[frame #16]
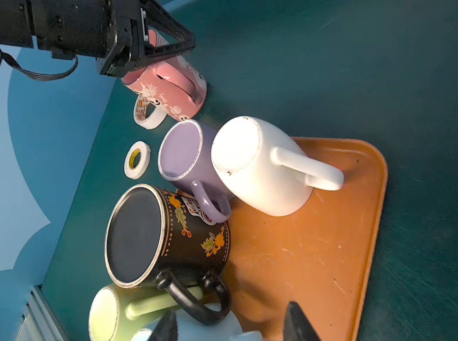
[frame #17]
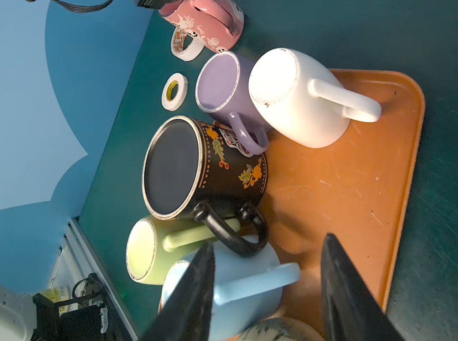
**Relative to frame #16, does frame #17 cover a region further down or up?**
down

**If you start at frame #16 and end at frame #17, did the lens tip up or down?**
down

